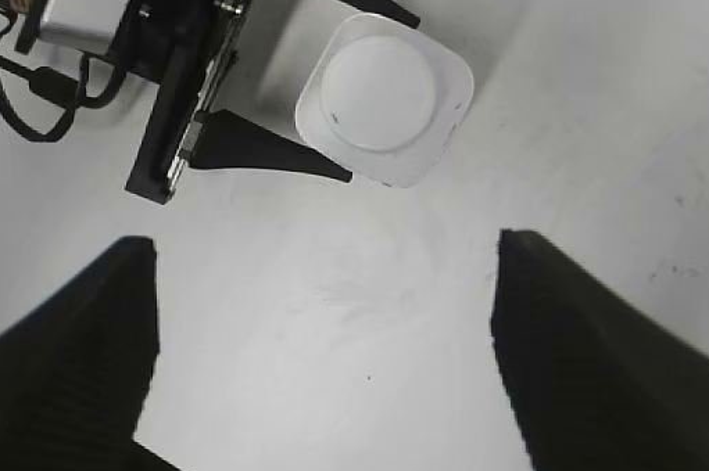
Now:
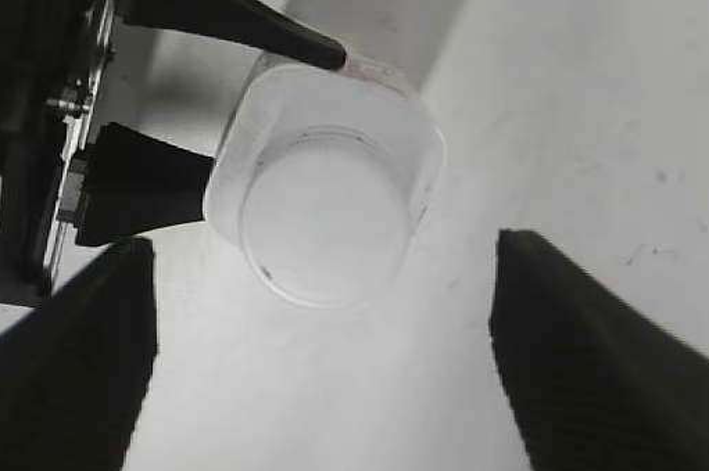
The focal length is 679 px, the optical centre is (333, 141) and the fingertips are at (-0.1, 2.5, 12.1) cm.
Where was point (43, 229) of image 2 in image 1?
[175, 142]
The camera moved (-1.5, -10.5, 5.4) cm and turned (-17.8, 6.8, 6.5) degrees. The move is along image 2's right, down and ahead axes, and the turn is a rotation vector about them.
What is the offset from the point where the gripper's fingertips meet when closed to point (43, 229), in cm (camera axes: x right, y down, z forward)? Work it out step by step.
In image 1: (175, 142)
Lens distortion: small
With the camera's turn undone = (175, 142) rotated by (17.8, -6.8, -6.5) degrees = (66, -55)
Parallax in y = -55 - 229 = -284 px
Pixels from centre = -55 - 141 = -196 px
Depth = (focal length * move down - pixels from centre * move ahead) / parallax = (679 * (-10.5) - (-196) * 5.4) / (-284) = (-7129.5 - (-1058.4)) / (-284) = -6071.1 / (-284) = 21.4 cm
Right of the camera = (x - centre x) * depth / focal length = (43 - 333) * 21.4 / 679 = -9.1 cm
Down from the camera = (y - centre y) * depth / focal length = (229 - 141) * 21.4 / 679 = 2.8 cm
Offset = (right, down, depth) - fingertips = (-9.1, 2.8, 21.4) - (-0.1, 2.5, 12.1) = (-9.0, 0.3, 9.3) cm
Is that point where the fingertips would close? no
